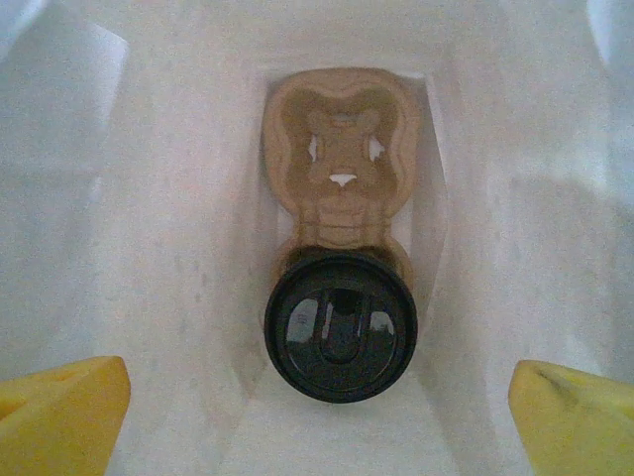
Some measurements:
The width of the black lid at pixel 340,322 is 0.084 m.
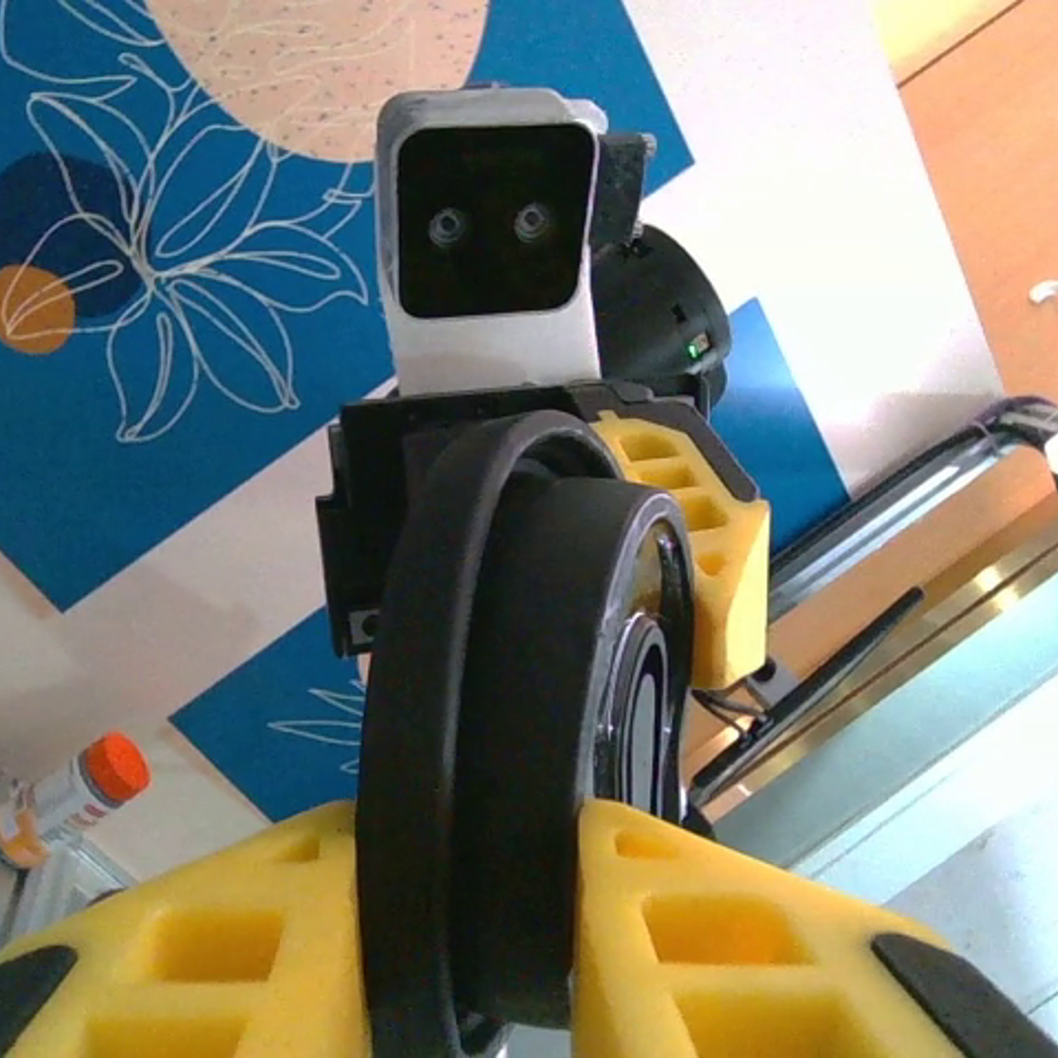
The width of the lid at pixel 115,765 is 0.041 m.
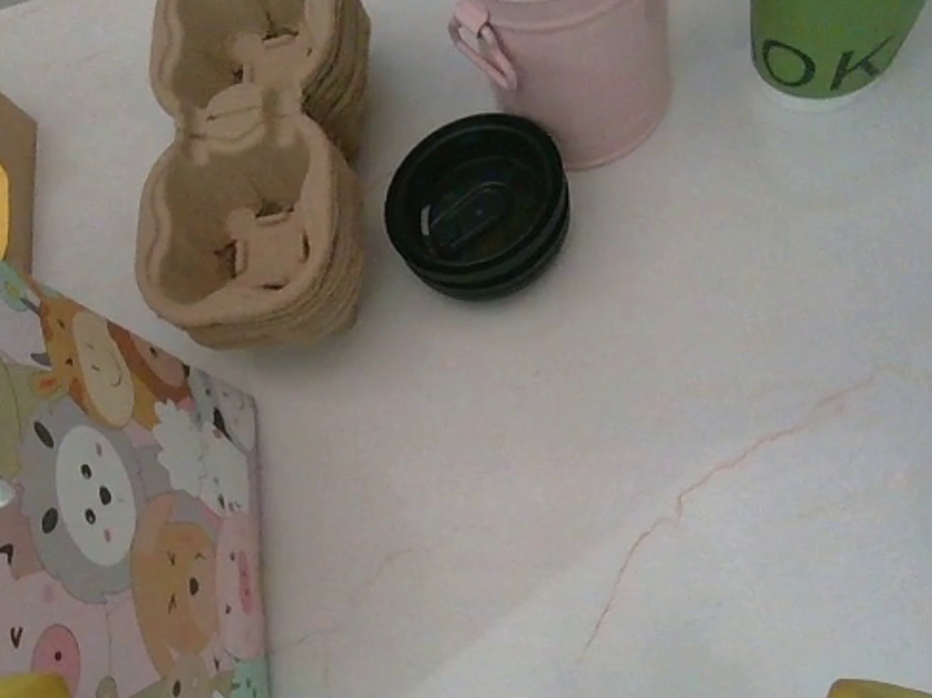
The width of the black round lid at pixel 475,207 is 0.088 m.
